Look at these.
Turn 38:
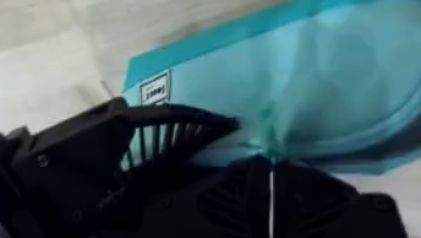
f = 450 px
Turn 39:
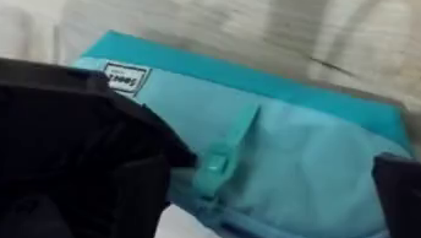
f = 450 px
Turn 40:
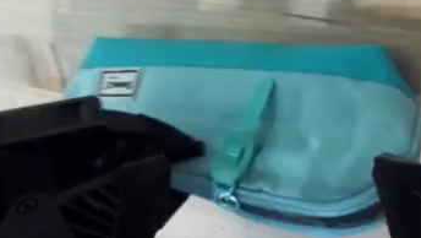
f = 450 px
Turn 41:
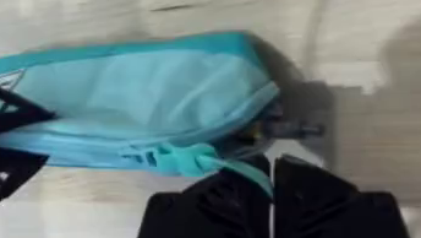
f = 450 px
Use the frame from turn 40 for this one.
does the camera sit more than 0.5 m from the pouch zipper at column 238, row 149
no
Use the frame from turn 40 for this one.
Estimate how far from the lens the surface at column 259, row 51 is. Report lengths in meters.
0.262
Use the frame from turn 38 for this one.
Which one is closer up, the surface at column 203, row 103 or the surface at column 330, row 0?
surface at column 330, row 0
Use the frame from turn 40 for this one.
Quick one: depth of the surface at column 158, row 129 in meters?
0.229
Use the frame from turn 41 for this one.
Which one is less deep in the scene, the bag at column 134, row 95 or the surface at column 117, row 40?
bag at column 134, row 95
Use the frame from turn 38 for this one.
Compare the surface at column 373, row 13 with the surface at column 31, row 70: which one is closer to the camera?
surface at column 373, row 13
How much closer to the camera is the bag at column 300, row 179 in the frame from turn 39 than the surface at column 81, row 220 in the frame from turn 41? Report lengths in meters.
0.165
